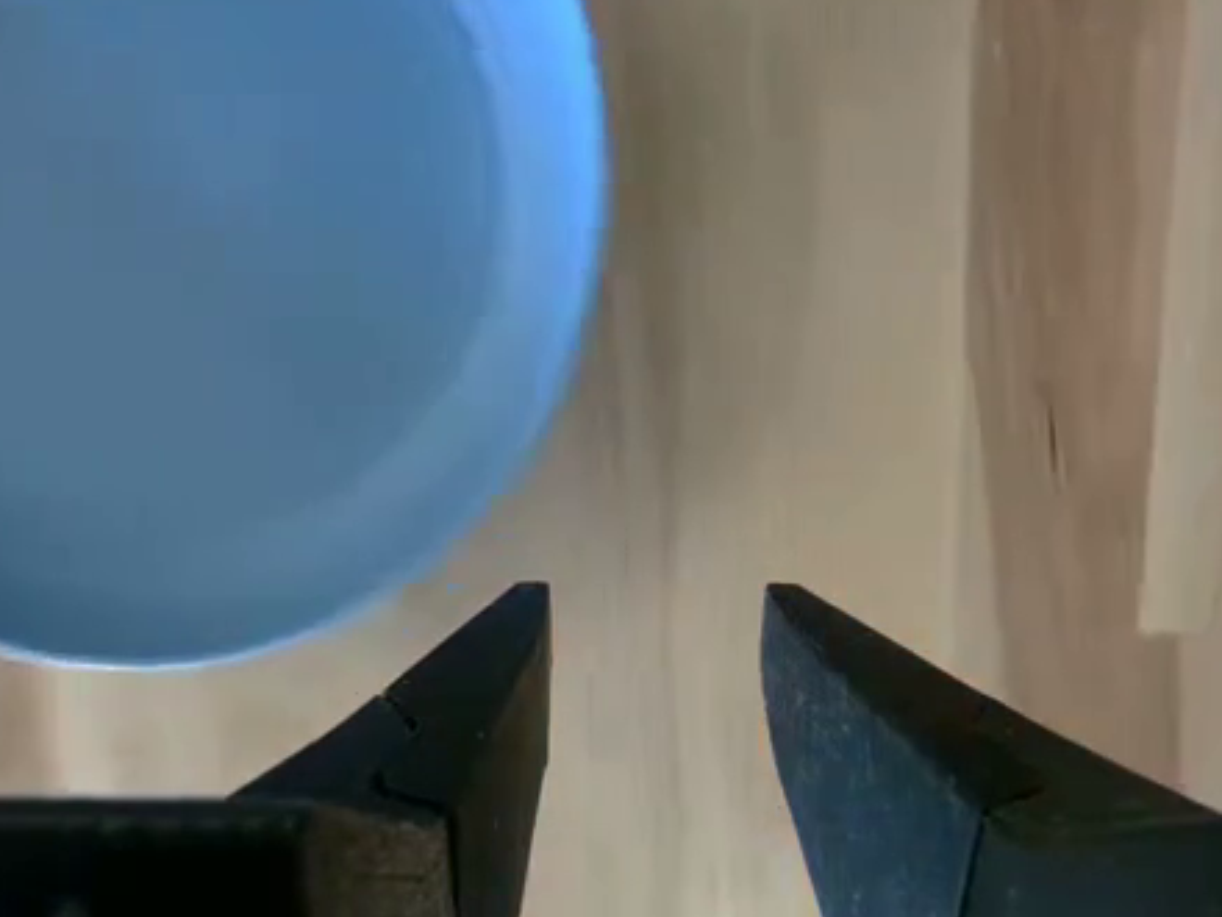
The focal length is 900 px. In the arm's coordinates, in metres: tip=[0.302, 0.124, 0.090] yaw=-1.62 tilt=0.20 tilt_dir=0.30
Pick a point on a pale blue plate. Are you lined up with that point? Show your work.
Pale blue plate: pixel (109, 268)
Going straight down, the gripper lands at: (662, 482)
Error right in the picture ≈ -0.123 m
Error up in the picture ≈ 0.050 m
Picture right, in the arm's axes = (cos(yaw), sin(yaw)) = (cos(-1.62), sin(-1.62)) = (-0.049, -0.999)
Picture up, in the arm's axes = (-sin(yaw), cos(yaw)) = (0.999, -0.049)
Move = error right × picture right + error up × picture up = -0.123 × (-0.049, -0.999) + 0.050 × (0.999, -0.049) = (0.056, 0.120) m
Target = tip + move = (0.302, 0.124) + (0.056, 0.120) = (0.358, 0.244) m
Length of the move = √(0.056² + 0.120²) = 0.132 m
Lined up (within 0.02 m)? 0.132 ≥ 0.02, so no
